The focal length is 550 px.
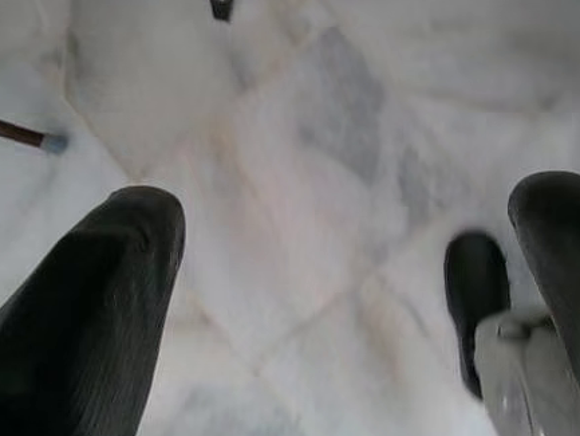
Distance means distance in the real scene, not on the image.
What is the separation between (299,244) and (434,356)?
0.205 metres

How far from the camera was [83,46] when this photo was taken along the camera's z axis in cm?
72.8

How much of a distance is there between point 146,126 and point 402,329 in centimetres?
40.7

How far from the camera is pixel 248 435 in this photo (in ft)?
2.262

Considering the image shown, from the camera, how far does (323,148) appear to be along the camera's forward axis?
2.133 feet

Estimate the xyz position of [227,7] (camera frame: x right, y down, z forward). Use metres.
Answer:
(-0.077, -0.257, 0.650)

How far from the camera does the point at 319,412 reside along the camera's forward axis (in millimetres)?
668

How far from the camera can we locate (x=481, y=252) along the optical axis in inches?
23.33

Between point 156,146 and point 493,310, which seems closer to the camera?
point 493,310

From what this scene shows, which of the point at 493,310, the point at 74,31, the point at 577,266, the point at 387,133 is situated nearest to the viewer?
the point at 577,266

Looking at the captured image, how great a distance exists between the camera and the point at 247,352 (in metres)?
0.684

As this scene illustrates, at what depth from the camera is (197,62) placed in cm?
67.9

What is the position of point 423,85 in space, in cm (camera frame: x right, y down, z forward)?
(15.8, -15.6, 62.0)

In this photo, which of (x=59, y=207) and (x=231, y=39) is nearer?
(x=231, y=39)

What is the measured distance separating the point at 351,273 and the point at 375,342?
8.6 cm

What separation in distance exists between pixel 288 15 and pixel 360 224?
0.889ft

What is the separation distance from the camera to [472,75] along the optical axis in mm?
608

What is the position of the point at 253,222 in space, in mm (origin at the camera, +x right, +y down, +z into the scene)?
(-44, 5, 674)

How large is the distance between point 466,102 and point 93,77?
0.484m

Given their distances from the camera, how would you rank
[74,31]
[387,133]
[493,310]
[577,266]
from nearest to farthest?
[577,266] < [493,310] < [387,133] < [74,31]

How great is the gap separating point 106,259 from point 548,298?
70 mm

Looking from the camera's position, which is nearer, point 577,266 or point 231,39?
point 577,266

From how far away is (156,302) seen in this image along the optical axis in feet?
0.289
